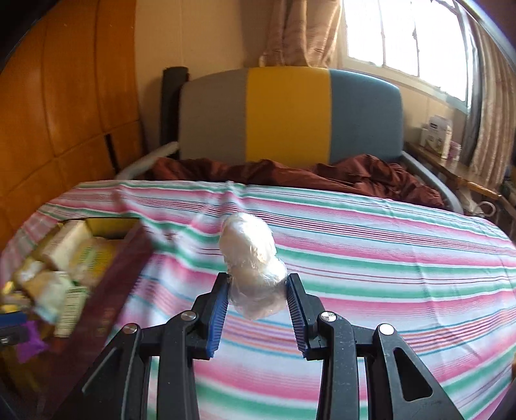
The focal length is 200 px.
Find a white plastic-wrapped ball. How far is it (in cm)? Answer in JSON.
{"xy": [252, 262], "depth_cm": 11.0}
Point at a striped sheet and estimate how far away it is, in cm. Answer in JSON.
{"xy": [371, 258], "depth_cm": 23.1}
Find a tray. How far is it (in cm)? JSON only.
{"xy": [106, 226], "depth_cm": 24.5}
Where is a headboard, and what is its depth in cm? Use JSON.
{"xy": [290, 113], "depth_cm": 75.0}
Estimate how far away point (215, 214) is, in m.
0.320
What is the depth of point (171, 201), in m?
0.363
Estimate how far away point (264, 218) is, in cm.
30.2
